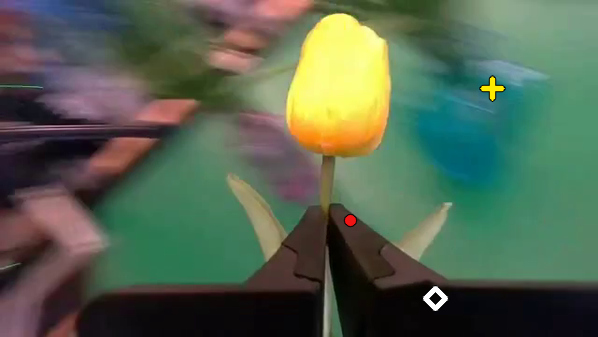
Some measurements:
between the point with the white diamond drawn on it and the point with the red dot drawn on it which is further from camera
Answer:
the point with the red dot drawn on it
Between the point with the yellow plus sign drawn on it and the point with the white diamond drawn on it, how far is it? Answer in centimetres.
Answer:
~32.6 cm
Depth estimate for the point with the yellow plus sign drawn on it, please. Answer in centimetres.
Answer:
~29.8 cm
